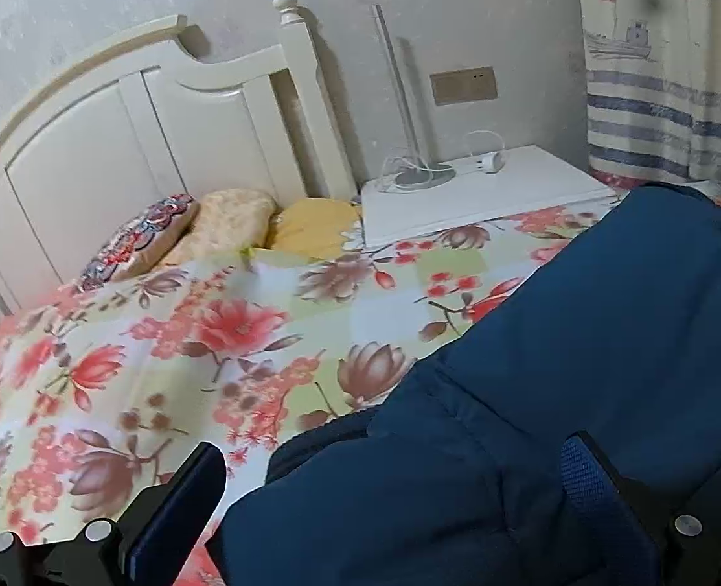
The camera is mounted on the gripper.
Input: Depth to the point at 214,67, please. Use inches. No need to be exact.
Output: 33 in
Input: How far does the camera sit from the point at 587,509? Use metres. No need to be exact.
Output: 0.08 m
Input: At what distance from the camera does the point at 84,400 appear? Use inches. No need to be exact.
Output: 9 in
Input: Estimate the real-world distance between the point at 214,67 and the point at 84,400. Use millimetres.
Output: 893 mm
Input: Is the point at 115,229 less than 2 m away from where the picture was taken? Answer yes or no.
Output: yes
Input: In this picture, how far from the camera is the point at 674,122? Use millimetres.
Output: 592 mm
